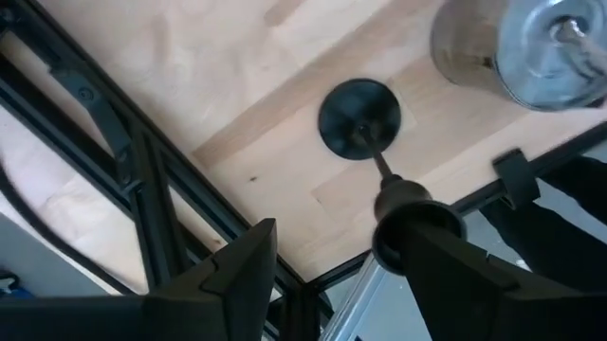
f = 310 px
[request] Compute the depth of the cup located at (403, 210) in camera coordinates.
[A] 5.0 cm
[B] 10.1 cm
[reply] B
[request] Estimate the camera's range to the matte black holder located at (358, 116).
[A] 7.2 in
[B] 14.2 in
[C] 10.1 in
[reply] C
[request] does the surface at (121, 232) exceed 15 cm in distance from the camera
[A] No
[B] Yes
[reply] B
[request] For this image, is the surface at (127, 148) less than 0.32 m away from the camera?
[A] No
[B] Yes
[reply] B
